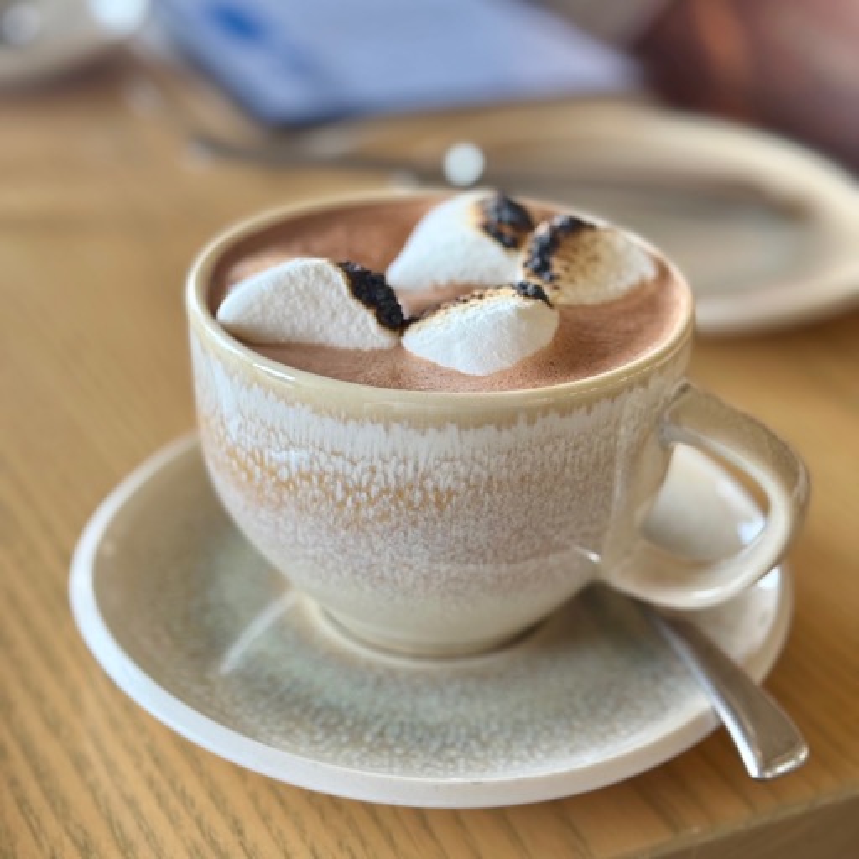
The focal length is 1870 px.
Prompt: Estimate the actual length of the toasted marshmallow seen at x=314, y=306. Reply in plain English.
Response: It comes to about 35 mm.

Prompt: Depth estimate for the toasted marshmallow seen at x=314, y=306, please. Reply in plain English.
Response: 370 mm, roughly.

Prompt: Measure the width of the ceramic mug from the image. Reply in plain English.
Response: Best guess: 89 mm.

